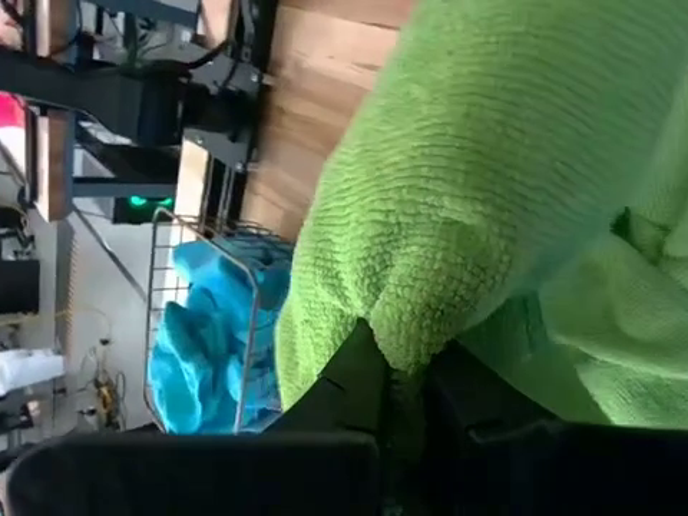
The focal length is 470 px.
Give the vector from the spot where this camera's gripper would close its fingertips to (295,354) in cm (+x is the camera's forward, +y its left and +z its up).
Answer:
(0.1, 2.4, -0.3)

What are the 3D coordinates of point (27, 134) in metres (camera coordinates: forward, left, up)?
(1.511, 1.021, 0.401)

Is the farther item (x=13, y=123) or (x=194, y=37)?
(x=13, y=123)

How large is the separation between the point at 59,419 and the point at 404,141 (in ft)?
18.730

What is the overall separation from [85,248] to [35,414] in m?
1.997

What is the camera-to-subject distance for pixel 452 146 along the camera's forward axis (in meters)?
0.084

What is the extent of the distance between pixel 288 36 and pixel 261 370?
37.3cm

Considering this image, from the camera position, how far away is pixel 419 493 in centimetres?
8.0

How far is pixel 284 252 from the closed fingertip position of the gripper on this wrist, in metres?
0.417

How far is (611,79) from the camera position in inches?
3.15

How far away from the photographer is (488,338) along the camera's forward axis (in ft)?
0.311

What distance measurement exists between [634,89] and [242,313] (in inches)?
16.76

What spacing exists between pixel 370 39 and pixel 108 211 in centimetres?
192.9

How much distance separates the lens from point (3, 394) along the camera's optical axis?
4.504m

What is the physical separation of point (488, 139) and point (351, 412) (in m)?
0.052

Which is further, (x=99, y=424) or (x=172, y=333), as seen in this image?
(x=99, y=424)

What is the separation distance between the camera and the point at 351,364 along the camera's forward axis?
0.080 meters

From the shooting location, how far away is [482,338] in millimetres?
94

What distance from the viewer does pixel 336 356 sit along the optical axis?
0.083m

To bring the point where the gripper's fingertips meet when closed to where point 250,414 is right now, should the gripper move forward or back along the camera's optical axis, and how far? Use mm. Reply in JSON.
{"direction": "forward", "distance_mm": 357}

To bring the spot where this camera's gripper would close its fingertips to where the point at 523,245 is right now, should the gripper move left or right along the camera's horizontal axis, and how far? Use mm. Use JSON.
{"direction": "right", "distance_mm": 20}

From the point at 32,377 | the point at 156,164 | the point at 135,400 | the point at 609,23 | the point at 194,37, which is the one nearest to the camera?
the point at 609,23

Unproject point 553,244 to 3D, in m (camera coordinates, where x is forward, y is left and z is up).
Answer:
(0.087, -0.040, 0.003)

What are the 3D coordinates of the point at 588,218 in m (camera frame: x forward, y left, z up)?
(0.088, -0.047, 0.008)

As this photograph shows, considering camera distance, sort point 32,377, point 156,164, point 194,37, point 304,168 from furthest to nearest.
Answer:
point 32,377, point 156,164, point 194,37, point 304,168

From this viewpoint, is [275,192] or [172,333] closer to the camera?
[172,333]

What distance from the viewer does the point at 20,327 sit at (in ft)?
17.333
